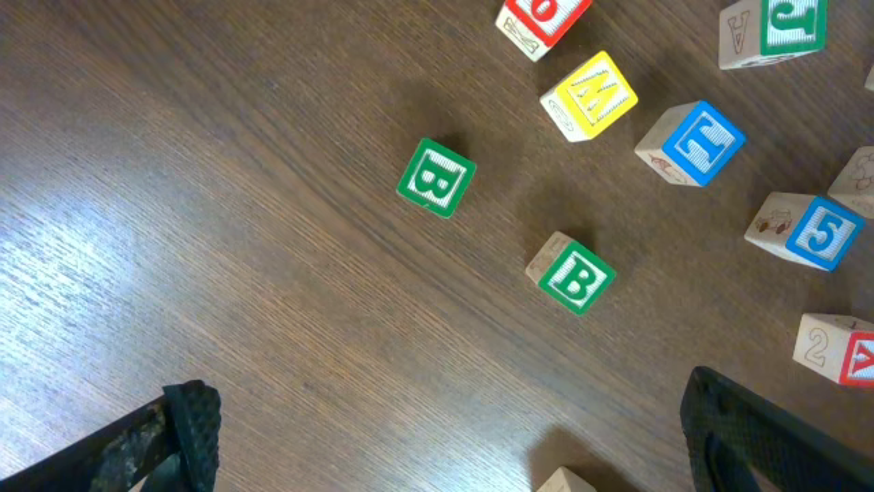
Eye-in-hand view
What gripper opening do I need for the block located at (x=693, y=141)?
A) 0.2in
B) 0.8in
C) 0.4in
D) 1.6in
D)
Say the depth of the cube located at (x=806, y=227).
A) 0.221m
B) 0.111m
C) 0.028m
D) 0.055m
A)
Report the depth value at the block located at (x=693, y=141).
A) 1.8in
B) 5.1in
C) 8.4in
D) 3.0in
C)
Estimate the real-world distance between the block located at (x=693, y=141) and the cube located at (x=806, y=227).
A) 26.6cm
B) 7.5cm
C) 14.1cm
B)
